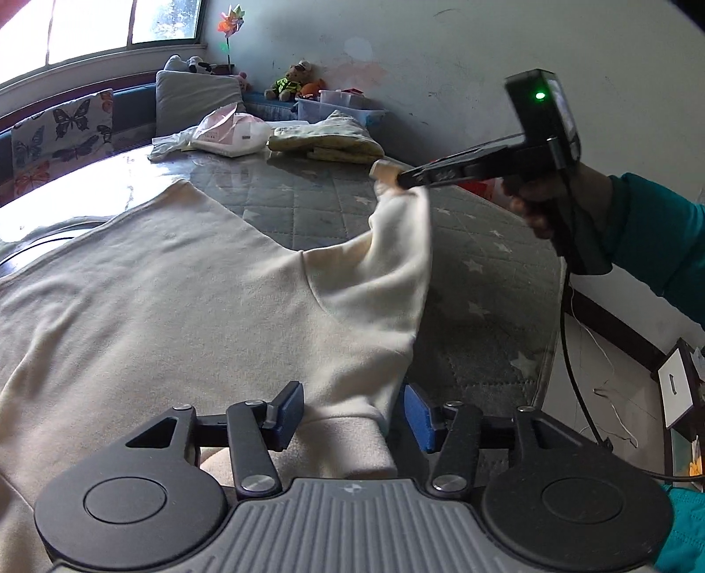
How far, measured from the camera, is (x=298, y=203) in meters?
0.351

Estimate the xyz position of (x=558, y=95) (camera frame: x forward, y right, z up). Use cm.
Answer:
(16.9, 15.2, 15.9)

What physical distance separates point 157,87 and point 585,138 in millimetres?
2255

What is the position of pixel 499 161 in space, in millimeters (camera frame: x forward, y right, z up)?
(207, 106, 109)

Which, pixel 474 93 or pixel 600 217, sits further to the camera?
pixel 474 93

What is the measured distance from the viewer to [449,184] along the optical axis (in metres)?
0.245

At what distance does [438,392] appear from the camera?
7.71 inches

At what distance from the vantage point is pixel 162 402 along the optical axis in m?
0.148

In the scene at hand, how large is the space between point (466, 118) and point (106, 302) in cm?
166.0

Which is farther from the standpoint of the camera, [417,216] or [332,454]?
[417,216]

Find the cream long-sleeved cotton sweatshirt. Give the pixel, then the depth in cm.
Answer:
[185, 300], 20.7 cm

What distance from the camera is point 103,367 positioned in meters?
0.155

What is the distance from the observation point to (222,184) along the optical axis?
14.42 inches

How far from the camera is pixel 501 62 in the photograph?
109.4cm

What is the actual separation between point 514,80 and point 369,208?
230 millimetres

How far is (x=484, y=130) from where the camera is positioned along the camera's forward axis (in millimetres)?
1336

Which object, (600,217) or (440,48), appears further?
(440,48)

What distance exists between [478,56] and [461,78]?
0.155 metres

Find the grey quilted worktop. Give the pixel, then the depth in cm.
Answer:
[476,282], 29.7 cm
